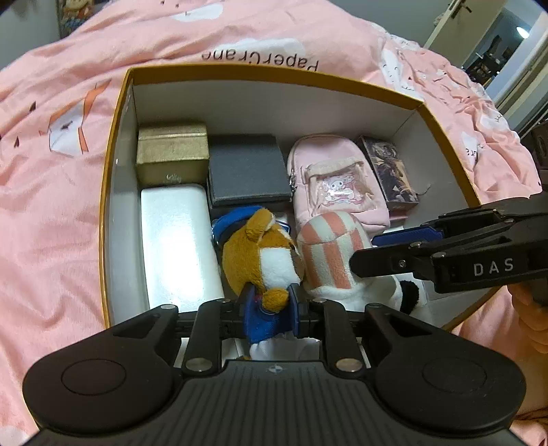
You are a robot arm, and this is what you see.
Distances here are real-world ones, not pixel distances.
<question>Compute the norm of the vector from the spot at (x=117, y=214) to the spot at (x=373, y=317).</question>
<answer>I'd say 12.8 centimeters.</answer>
<question>The spot at (x=145, y=239): more than 14 centimeters from the lens or not? Answer yes or no.</question>
<answer>Yes</answer>
<question>In terms of depth, which comes first from the camera: the spot at (x=373, y=317) or the spot at (x=442, y=224)?</question>
<answer>The spot at (x=373, y=317), it seems.</answer>
<question>Let me know the depth of the spot at (x=418, y=418).</question>
<answer>Maybe 3.6 centimeters.</answer>
<question>Find which of the spot at (x=311, y=210) and the spot at (x=117, y=214) lies farther from the camera.</question>
<answer>That would be the spot at (x=311, y=210).</answer>
<question>How far from the camera would you say the spot at (x=401, y=172) is?</question>
<answer>It's roughly 27.1 centimeters from the lens.</answer>
